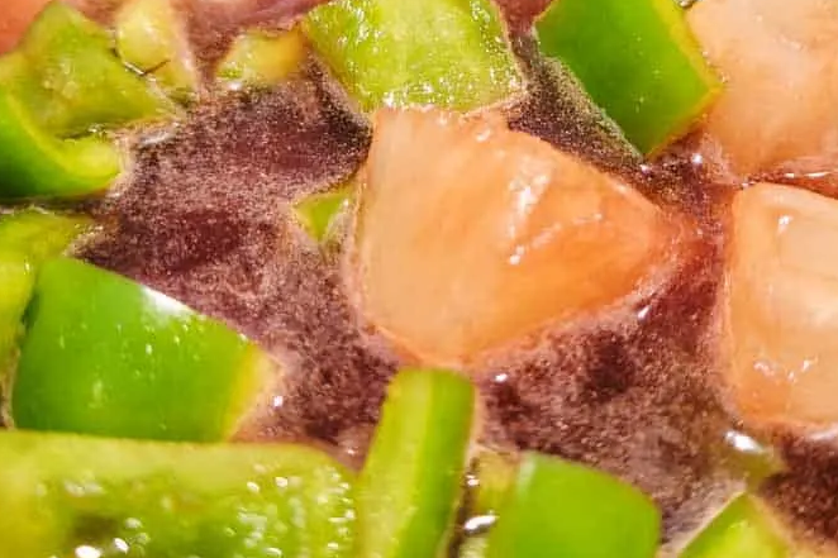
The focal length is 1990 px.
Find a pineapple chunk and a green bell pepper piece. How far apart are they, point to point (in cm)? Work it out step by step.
Pineapple chunk: at (490, 235), depth ≈ 20.8 cm
Green bell pepper piece: at (409, 496), depth ≈ 19.1 cm
Difference across the image ≈ 2.5 cm
Depth difference = 20.8 − 19.1 = 1.7 cm
Total distance = √(difference across the image² + depth difference²) = √(2.5² + 1.7²) = 3.0 cm
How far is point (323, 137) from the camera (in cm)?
23.6
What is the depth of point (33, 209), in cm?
22.5
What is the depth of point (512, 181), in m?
0.209
